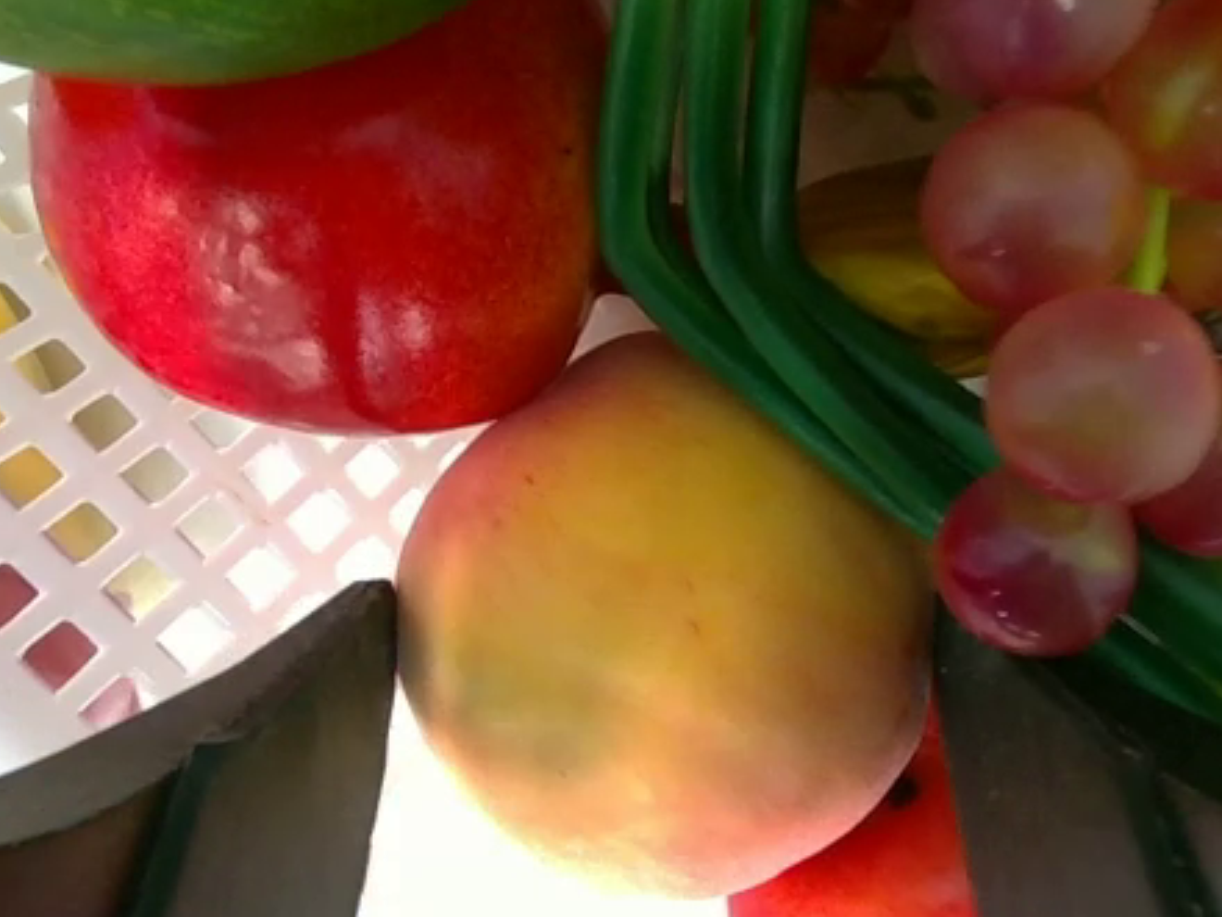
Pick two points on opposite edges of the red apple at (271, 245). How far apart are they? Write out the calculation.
Physical span: about 6.4 cm
Edge pixels: (76, 298), (594, 159)
Span in the image = sqrt((594 - 76)^2 + (298 - 159)^2) = 536 px
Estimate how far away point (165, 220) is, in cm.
11.7
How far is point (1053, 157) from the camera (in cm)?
9.1
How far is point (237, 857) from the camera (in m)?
0.09
